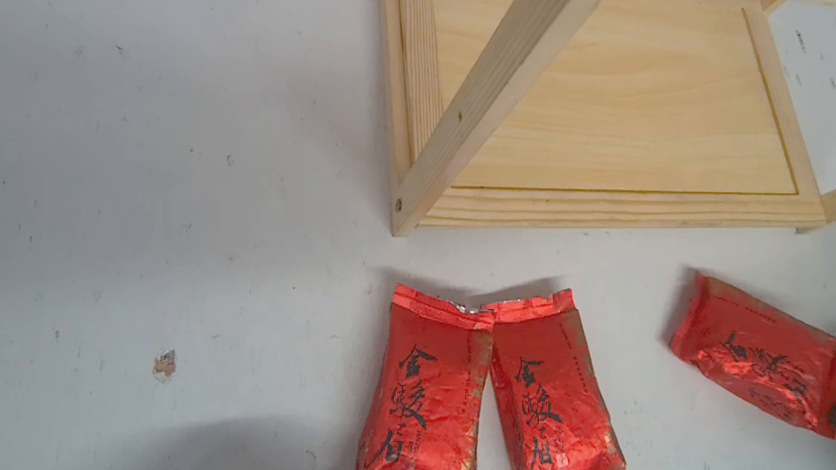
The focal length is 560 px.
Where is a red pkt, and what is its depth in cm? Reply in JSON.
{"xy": [760, 354], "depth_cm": 32.4}
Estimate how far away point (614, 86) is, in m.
0.372
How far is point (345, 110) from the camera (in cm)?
32.7
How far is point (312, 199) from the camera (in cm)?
30.3
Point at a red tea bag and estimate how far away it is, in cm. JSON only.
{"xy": [570, 466], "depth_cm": 27.7}
